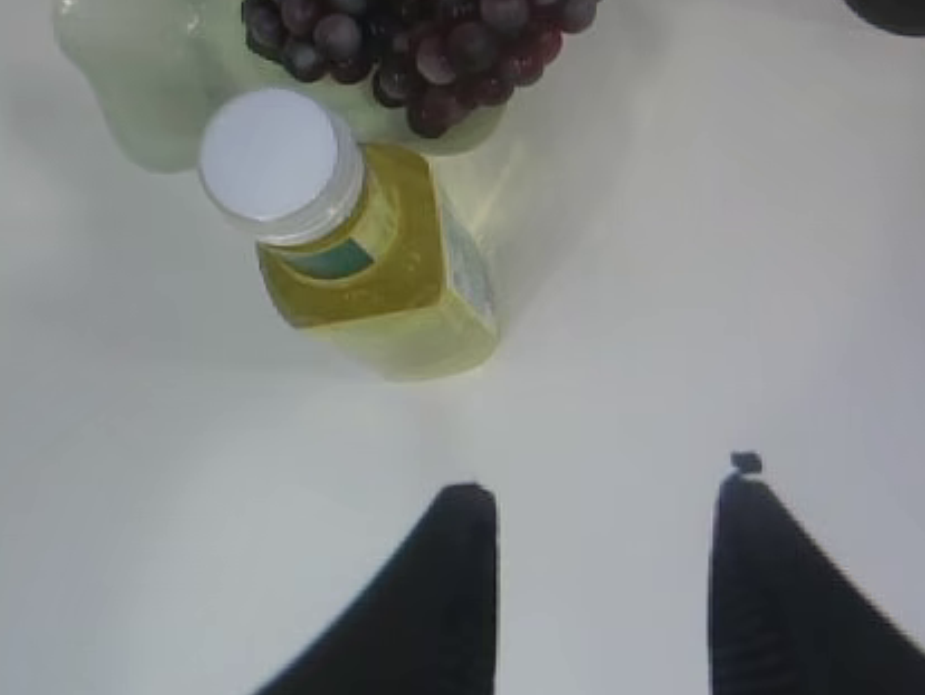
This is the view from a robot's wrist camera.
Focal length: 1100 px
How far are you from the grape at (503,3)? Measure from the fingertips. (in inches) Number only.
12.7
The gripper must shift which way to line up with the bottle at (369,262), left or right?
left
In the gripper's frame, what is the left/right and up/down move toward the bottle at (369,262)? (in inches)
left by 2.8, then down by 1.7
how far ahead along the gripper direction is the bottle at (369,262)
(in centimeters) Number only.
21.9
